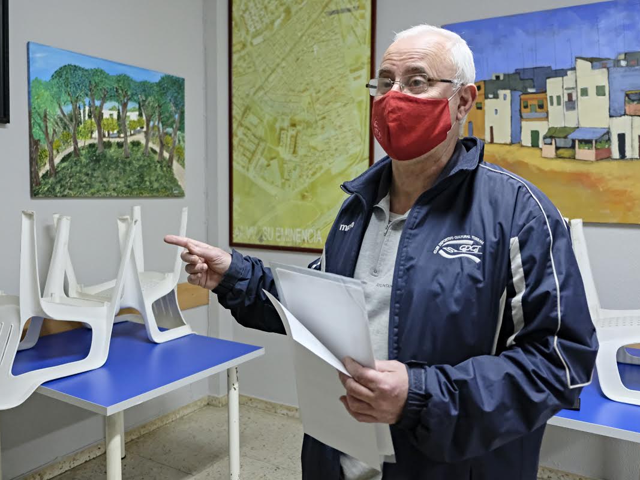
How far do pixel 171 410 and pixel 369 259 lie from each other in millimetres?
2431

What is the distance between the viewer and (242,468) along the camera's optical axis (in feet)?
8.80

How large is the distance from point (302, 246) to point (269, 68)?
107 centimetres

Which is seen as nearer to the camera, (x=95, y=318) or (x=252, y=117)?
(x=95, y=318)

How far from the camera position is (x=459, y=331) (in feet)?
3.37

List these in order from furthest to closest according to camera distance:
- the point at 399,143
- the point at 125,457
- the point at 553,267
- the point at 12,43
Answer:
the point at 125,457 → the point at 12,43 → the point at 399,143 → the point at 553,267

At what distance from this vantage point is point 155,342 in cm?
239

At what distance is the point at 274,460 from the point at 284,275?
2.02 meters

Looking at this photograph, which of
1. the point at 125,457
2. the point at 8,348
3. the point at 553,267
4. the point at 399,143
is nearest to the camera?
the point at 553,267

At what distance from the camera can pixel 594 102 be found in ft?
7.75

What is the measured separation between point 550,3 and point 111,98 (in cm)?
217

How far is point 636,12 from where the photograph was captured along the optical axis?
7.45 feet

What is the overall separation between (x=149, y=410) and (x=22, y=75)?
1.86 meters

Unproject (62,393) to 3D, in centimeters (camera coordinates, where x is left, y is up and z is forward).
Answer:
(85, -51, 178)

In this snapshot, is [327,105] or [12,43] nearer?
[12,43]

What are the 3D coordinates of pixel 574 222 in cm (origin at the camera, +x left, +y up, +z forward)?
(-99, 7, 210)

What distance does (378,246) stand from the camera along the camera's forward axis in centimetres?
121

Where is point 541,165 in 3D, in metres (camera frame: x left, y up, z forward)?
(-1.03, 0.34, 2.50)

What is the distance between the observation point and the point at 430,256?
107cm

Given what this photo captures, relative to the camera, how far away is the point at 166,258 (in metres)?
3.16

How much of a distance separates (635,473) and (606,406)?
91 cm

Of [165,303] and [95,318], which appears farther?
[165,303]

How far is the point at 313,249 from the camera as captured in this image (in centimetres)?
315
